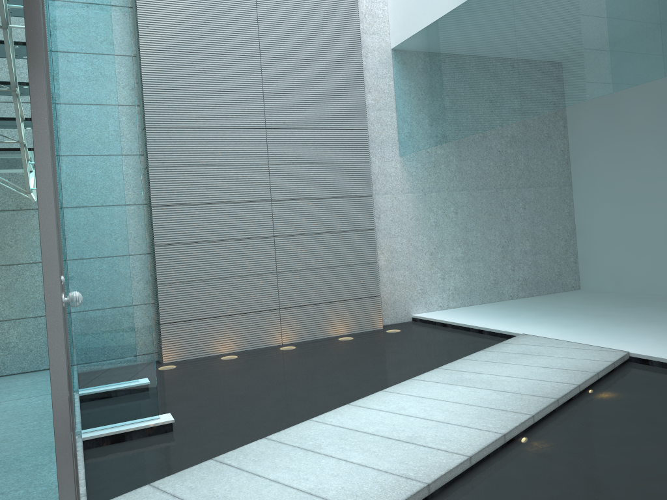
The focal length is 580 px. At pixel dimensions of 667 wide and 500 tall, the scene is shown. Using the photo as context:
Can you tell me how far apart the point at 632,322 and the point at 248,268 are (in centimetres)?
306

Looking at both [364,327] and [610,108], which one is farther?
[610,108]

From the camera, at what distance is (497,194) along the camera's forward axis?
6220mm

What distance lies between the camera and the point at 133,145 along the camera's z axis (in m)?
2.87

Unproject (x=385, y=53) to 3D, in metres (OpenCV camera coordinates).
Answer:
(0.51, -1.75, 5.71)

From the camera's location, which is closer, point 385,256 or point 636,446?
point 636,446

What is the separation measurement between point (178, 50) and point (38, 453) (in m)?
3.25

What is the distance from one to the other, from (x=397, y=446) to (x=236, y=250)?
284cm

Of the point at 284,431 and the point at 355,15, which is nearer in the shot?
the point at 284,431

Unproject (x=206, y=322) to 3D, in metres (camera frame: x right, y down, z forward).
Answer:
(-1.03, 0.75, 4.68)

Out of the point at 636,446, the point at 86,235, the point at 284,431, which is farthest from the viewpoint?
the point at 86,235

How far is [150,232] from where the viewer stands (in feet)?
15.2

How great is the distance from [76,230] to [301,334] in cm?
262

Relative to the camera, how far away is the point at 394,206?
5.68 meters

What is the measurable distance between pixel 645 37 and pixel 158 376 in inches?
149

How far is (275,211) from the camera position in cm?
496

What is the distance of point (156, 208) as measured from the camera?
455 centimetres

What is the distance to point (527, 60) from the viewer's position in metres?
4.10

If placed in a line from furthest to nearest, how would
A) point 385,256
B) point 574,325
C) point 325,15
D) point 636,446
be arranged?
point 385,256
point 325,15
point 574,325
point 636,446

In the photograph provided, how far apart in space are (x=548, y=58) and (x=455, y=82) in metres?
1.03

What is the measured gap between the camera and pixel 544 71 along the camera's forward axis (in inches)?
156

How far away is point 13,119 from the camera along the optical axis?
3.32 meters

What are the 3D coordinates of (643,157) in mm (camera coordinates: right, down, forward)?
(3135, -737, 5843)
